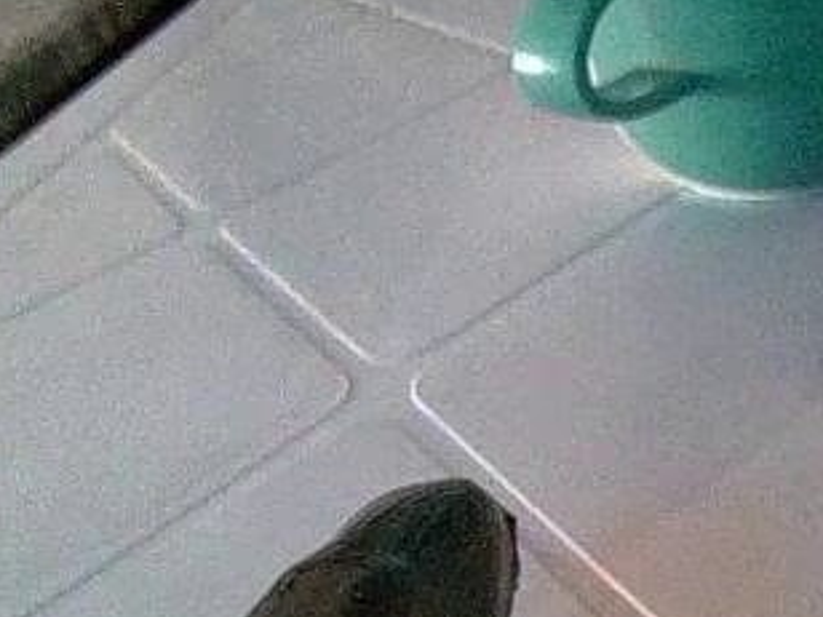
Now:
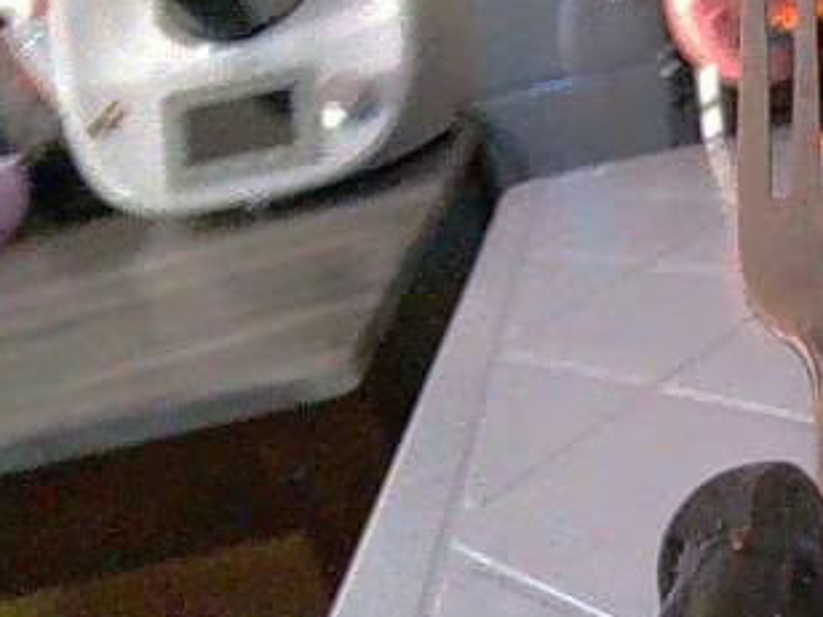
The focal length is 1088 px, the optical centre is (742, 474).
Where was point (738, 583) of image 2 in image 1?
on the gripper
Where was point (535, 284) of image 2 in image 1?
[238, 24]
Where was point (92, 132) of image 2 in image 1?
out of view
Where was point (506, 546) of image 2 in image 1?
out of view
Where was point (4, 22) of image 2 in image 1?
out of view
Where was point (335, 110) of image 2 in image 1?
out of view
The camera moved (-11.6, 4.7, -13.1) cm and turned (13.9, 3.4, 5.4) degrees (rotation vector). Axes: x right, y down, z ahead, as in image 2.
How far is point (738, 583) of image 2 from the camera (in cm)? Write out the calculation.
In image 1: it moves with the camera, so can't triangulate
Depth ≈ 7.7 cm
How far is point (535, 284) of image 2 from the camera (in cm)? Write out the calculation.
In image 1: (238, 24)
Lens distortion: small
With the camera's turn undone = (238, 24) rotated by (-13.9, -3.4, -5.4) degrees = (165, 351)
Shift in x = 165 - 535 = -370 px
Pixels from centre = 165 - 742 = -577 px
Depth = (focal length * move right - pixels from centre * move ahead) / shift = (1088 * (-11.6) - (-577) * (-13.1)) / (-370) = (-12620.8 - 7558.7) / (-370) = -20179.5 / (-370) = 54.5 cm
